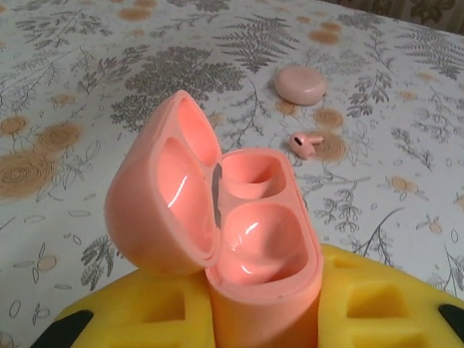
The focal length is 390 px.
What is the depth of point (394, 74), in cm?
43.3
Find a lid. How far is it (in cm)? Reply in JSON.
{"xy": [160, 210], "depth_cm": 5.6}
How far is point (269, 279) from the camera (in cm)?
7.0
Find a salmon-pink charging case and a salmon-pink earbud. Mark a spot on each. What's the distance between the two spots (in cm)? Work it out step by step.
Salmon-pink charging case: at (191, 208), depth ≈ 7.1 cm
Salmon-pink earbud: at (301, 144), depth ≈ 29.8 cm
Gap in the image plane ≈ 4.6 cm
Depth gap = 29.8 - 7.1 = 22.7 cm
Total distance = √(gap in the image plane² + depth gap²) = √(4.6² + 22.7²) = 23.2 cm
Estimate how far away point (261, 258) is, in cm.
7.5
